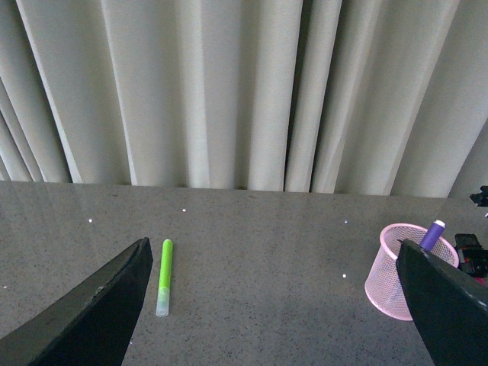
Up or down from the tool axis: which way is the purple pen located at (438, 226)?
down
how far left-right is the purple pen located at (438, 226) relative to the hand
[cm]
23.9 cm to the right
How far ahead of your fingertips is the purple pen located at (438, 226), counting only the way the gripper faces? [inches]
~9.1 in
